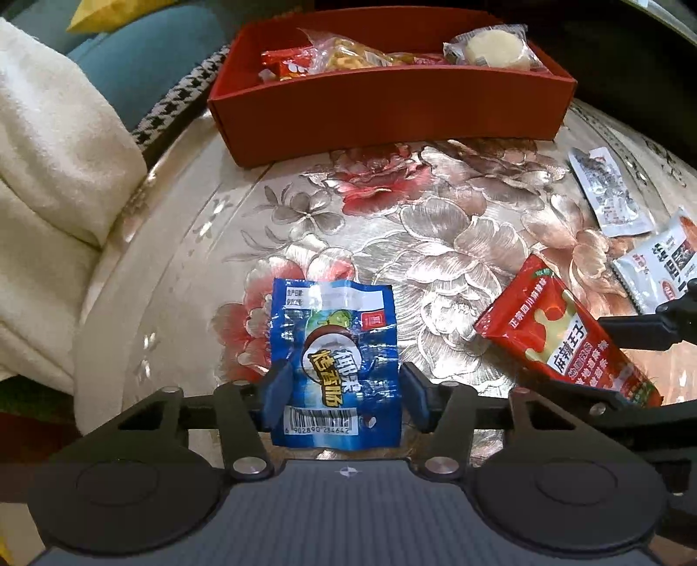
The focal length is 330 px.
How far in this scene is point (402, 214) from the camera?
0.209m

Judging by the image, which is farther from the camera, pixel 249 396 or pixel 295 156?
pixel 295 156

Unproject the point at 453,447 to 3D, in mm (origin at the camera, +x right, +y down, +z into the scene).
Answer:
(24, 34, 64)

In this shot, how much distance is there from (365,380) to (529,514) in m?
0.106

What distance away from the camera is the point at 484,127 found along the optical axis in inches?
8.87

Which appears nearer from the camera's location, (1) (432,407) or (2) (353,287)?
(1) (432,407)

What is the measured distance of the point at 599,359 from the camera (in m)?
0.135

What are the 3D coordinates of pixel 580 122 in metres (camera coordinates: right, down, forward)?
(0.260, -0.190, 0.254)

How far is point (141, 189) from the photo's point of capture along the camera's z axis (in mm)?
253

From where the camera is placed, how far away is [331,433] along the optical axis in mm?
138

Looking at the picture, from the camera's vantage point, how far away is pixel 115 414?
0.186 meters

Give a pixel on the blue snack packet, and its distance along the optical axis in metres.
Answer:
(336, 362), 0.146 metres

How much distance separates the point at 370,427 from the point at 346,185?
0.163 metres

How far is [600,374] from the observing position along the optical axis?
0.436ft

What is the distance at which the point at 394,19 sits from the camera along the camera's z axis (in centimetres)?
26.9

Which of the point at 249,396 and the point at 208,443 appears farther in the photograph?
the point at 208,443

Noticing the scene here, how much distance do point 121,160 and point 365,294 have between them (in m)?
0.238

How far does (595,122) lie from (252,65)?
39.5 centimetres
